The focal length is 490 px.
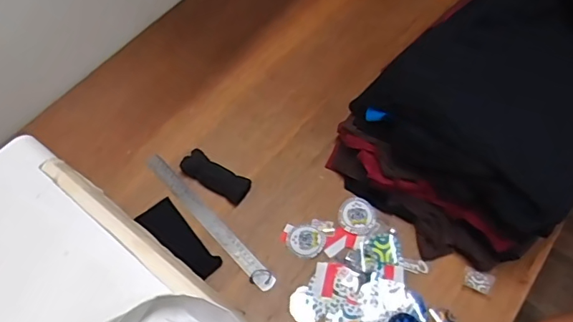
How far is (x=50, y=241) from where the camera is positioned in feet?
2.063

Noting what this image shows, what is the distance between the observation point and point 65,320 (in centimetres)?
58.8

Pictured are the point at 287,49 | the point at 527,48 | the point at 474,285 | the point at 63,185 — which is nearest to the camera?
the point at 63,185

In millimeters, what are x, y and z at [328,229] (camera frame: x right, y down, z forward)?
(71, 116, 828)

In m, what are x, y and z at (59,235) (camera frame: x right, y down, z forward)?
(-0.296, 0.097, 0.633)

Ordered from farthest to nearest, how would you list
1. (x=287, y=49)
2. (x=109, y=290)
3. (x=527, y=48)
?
(x=287, y=49) → (x=527, y=48) → (x=109, y=290)

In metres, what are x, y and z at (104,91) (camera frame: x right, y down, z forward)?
(-0.357, -0.135, 0.953)

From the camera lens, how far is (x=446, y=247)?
0.794 m

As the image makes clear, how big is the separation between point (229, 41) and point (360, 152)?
0.389 meters

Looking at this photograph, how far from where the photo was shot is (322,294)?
2.541 ft

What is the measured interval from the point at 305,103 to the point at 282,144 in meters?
0.105

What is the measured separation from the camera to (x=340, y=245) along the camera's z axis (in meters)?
0.817

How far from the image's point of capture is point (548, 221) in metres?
0.677

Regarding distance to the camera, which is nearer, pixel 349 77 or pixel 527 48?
pixel 527 48

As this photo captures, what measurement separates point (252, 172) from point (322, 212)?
0.143 meters

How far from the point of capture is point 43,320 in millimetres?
589

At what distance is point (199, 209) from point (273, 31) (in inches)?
16.00

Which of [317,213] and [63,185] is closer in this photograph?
[63,185]

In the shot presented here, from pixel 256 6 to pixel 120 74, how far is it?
1.021 ft

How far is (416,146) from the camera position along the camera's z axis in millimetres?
736

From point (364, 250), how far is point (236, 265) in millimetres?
214

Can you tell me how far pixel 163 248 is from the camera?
25.50 inches

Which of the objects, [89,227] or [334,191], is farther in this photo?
[334,191]
